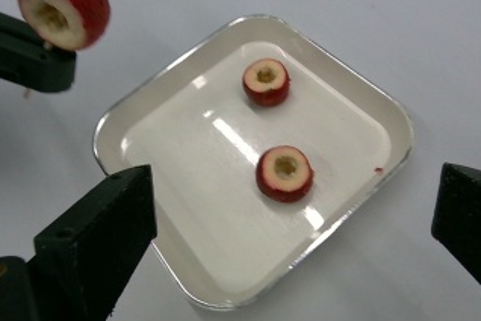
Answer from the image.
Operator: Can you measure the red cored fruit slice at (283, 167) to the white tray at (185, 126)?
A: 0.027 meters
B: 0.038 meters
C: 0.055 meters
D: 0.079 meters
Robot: D
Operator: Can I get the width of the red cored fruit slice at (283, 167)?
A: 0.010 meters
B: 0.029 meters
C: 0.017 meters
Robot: B
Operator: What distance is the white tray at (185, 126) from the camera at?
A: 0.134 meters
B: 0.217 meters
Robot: B
